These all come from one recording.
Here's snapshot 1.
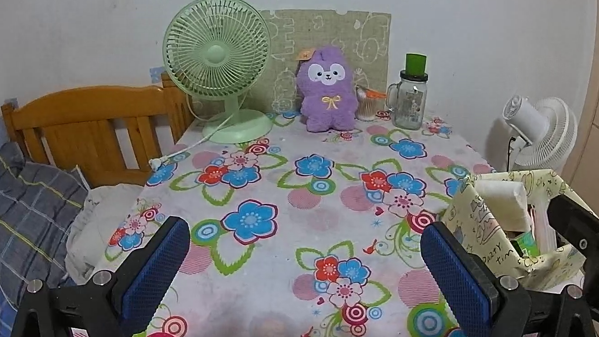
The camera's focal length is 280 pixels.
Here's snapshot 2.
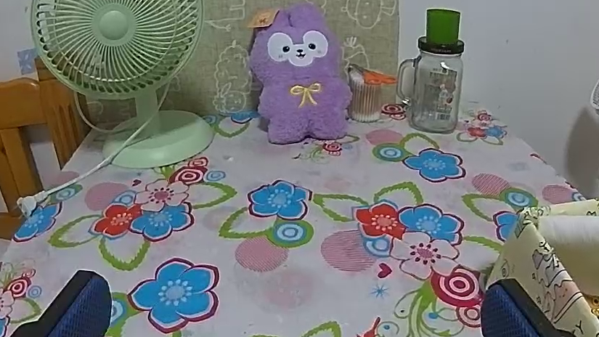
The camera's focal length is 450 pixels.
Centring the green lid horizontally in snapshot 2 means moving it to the left.
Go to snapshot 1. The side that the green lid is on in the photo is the right.
